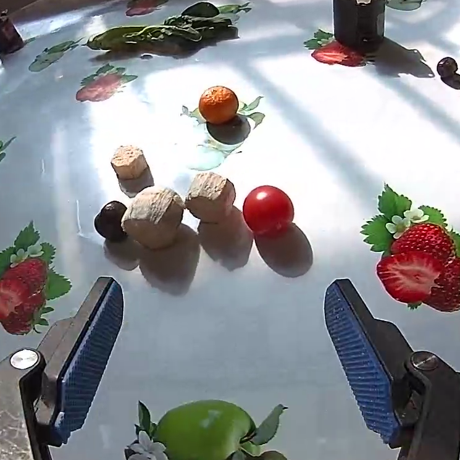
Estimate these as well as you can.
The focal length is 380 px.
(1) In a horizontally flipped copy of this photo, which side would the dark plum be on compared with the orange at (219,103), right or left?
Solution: Right.
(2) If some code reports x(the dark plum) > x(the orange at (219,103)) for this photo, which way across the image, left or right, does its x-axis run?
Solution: Left.
